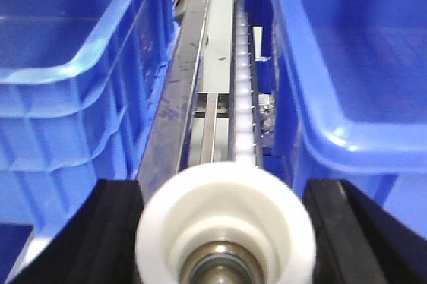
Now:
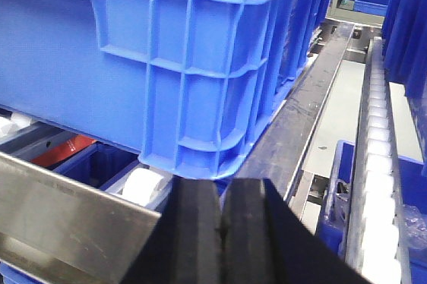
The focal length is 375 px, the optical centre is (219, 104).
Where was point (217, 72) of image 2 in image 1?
[79, 159]
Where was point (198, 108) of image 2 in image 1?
[73, 185]
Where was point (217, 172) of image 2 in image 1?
hidden
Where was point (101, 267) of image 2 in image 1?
out of view
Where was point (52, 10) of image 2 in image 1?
out of view
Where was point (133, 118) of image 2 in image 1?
[15, 204]
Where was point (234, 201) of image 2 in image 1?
on the gripper
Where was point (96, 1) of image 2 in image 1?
out of view
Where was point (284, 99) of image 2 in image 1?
[157, 100]
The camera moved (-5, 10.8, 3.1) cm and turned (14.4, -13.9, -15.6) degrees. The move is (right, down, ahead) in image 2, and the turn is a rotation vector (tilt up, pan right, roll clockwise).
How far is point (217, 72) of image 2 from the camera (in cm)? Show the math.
Same point in image 1: (79, 159)
Lens distortion: small
With the camera's turn undone = (79, 159) rotated by (-14.4, 13.9, 15.6) degrees = (148, 225)
Shift in y = 225 - 72 = 153 px
Pixels from centre = 225 - 104 = 121 px
Depth = (focal length * move down - pixels from centre * move ahead) / shift = (375 * 10.8 - 121 * 3.1) / 153 = (4050 - 375.1) / 153 = 3674.9 / 153 = 24.0 cm
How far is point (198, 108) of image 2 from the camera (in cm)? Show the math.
Same point in image 1: (73, 185)
Lens distortion: small
With the camera's turn undone = (73, 185) rotated by (-14.4, 13.9, 15.6) degrees = (134, 249)
Shift in y = 249 - 108 = 141 px
Pixels from centre = 249 - 104 = 145 px
Depth = (focal length * move down - pixels from centre * move ahead) / shift = (375 * 10.8 - 145 * 3.1) / 141 = (4050 - 449.5) / 141 = 3600.5 / 141 = 25.5 cm
